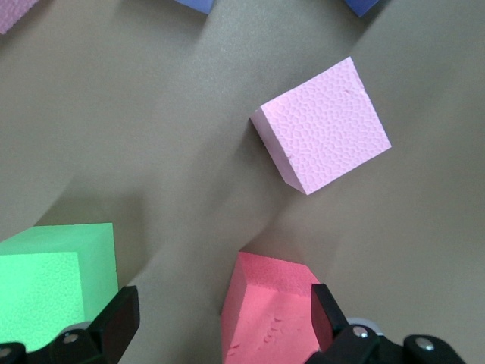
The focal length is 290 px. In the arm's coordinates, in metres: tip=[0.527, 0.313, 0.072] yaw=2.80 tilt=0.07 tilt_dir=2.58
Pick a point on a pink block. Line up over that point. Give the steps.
Pink block: at (320, 129)
Where the gripper would land: (223, 244)
Gap right in the image ~ 0.059 m
Gap up in the image ~ 0.089 m
Image right, in the arm's axes = (cos(yaw), sin(yaw)) = (cos(2.80), sin(2.80)) = (-0.942, 0.335)
Image up, in the arm's axes = (-sin(yaw), cos(yaw)) = (-0.335, -0.942)
Move = gap right * image right + gap up * image up = 0.059 * (-0.942, 0.335) + 0.089 * (-0.335, -0.942) = (-0.085, -0.064) m
Target = tip + move = (0.527, 0.313) + (-0.085, -0.064) = (0.442, 0.249) m
Distance to move = sqrt((-0.085)**2 + (-0.064)**2) = 0.106 m
Lined up before moving (within 0.02 m)? 0.106 >= 0.02, so no
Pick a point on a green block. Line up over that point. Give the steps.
Green block: at (59, 280)
Where the gripper would land: (223, 244)
Gap right in the image ~ -0.096 m
Gap up in the image ~ 0.004 m
Image right, in the arm's axes = (cos(yaw), sin(yaw)) = (cos(2.80), sin(2.80)) = (-0.942, 0.335)
Image up, in the arm's axes = (-sin(yaw), cos(yaw)) = (-0.335, -0.942)
Move = gap right * image right + gap up * image up = -0.096 * (-0.942, 0.335) + 0.004 * (-0.335, -0.942) = (0.089, -0.036) m
Target = tip + move = (0.527, 0.313) + (0.089, -0.036) = (0.616, 0.277) m
Distance to move = sqrt(0.089**2 + (-0.036)**2) = 0.096 m
Lined up before moving (within 0.02 m)? 0.096 >= 0.02, so no
